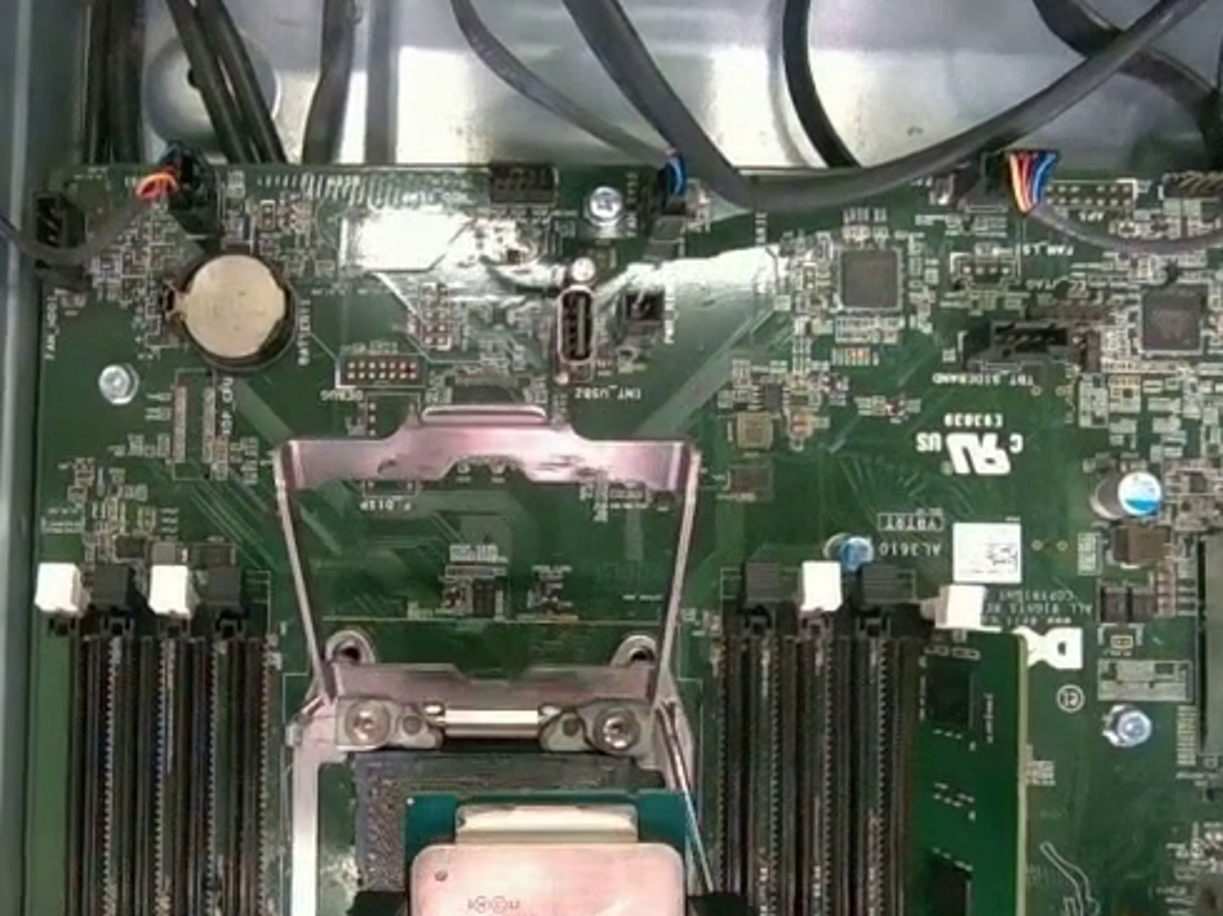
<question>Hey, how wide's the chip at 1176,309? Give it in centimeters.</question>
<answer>About 1.2cm</answer>
